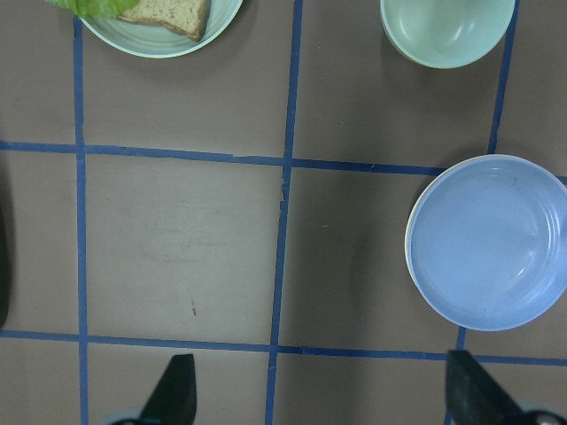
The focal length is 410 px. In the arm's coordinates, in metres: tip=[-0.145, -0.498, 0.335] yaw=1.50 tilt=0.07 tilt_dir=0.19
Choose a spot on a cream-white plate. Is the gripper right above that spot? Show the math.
Cream-white plate: pixel (140, 40)
Spot straight below the gripper: (290, 211)
Offset right in the image ≈ -0.166 m
Offset up in the image ≈ 0.197 m
Image right, in the arm's axes = (cos(yaw), sin(yaw)) = (cos(1.50), sin(1.50)) = (0.071, 0.997)
Image up, in the arm's axes = (-sin(yaw), cos(yaw)) = (-0.997, 0.071)
Move = offset right × image right + offset up × image up = -0.166 × (0.071, 0.997) + 0.197 × (-0.997, 0.071) = (-0.208, -0.152) m
New position = tip + move = (-0.145, -0.498) + (-0.208, -0.152) = (-0.353, -0.650) m
Distance to move = √((-0.208)² + (-0.152)²) = 0.258 m
Lined up (within 0.02 m)? 0.258 ≥ 0.02, so no
